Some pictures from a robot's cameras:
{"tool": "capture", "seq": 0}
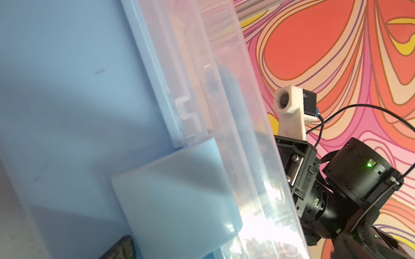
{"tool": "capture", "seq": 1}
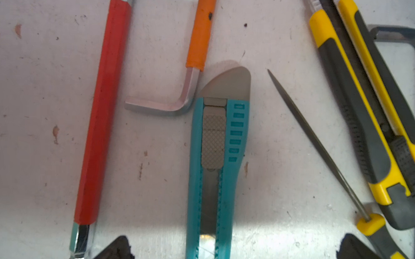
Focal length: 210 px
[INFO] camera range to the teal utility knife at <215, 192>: 13 cm.
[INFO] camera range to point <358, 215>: 13 cm.
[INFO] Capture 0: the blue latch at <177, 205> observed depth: 9 cm.
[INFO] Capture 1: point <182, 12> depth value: 14 cm.
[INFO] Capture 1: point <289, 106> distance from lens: 14 cm.
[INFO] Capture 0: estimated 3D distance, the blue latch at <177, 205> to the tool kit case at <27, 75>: 8 cm.
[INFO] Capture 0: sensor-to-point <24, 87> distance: 9 cm.
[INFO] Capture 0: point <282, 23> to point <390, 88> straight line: 33 cm.
